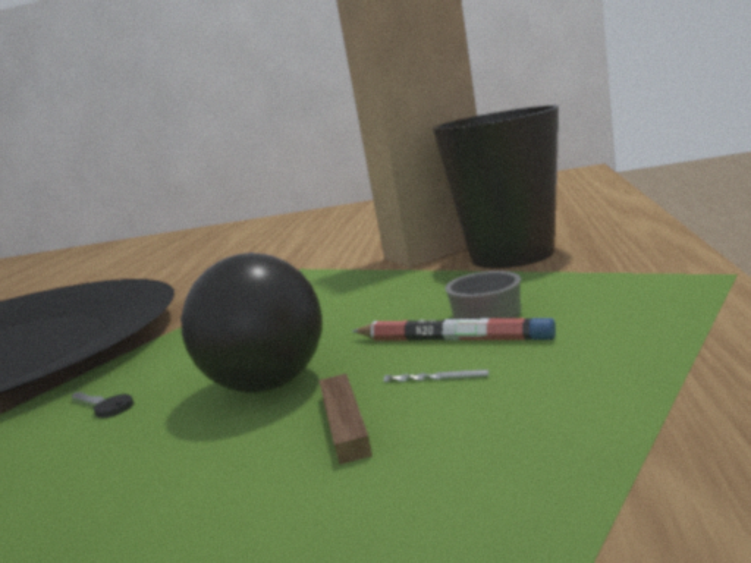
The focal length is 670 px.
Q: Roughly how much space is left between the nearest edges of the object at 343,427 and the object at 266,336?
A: 12mm.
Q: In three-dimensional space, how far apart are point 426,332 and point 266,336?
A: 92mm.
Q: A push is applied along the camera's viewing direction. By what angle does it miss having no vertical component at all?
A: 16 deg.
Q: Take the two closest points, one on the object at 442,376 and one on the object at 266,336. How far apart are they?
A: 36mm.
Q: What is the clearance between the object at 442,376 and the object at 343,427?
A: 16mm.
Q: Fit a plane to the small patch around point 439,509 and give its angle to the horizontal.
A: 0 deg.
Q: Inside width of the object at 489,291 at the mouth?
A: 36mm.
